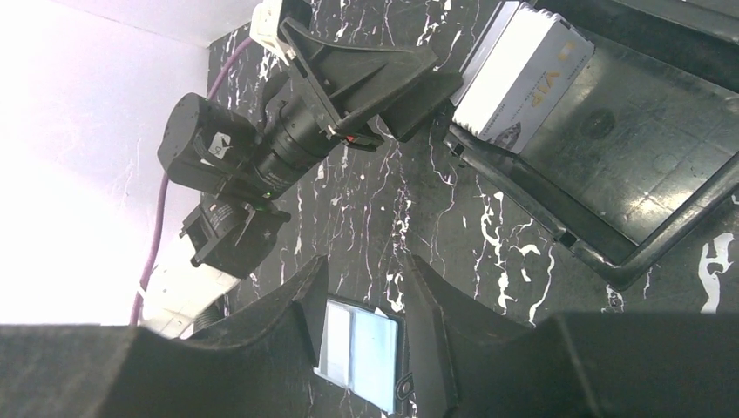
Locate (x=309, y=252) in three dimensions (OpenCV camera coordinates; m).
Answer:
(-0.081, 0.054, 0.507)

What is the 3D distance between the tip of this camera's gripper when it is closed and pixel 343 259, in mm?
309

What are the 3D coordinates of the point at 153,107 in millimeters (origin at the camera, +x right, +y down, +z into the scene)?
(-443, -216, 767)

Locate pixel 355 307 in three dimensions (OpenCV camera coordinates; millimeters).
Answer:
(-16, 107, 426)

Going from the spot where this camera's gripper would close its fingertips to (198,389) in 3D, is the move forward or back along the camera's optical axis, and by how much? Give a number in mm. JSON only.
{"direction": "back", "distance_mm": 104}

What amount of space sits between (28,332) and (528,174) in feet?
0.881

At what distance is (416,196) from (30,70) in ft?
2.350

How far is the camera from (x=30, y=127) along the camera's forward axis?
0.647 metres

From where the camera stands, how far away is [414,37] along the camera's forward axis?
1.257ft

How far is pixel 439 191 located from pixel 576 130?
12.7 centimetres

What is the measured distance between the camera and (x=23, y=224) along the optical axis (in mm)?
655

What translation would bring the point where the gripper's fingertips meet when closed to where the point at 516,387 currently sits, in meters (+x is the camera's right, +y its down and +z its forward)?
(0.020, 0.002, -0.104)

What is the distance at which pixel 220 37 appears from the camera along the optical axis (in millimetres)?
739

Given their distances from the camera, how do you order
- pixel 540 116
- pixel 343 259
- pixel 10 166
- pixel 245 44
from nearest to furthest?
pixel 540 116, pixel 343 259, pixel 245 44, pixel 10 166

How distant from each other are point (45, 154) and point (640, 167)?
2.837ft

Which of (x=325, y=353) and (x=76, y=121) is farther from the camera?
(x=76, y=121)

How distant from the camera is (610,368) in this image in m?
0.031

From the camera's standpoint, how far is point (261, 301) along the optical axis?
9.4 centimetres

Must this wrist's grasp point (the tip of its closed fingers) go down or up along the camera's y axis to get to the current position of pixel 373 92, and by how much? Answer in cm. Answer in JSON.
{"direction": "up", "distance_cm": 10.4}

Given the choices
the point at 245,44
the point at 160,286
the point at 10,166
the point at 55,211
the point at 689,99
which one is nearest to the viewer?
the point at 689,99

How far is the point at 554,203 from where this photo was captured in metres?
0.228

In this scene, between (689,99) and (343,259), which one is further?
(343,259)

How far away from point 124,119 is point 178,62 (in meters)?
0.164

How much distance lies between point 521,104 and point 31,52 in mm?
804

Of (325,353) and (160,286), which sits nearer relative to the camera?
(160,286)

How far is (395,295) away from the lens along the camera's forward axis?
39.5cm

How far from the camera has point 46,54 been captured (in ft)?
2.131
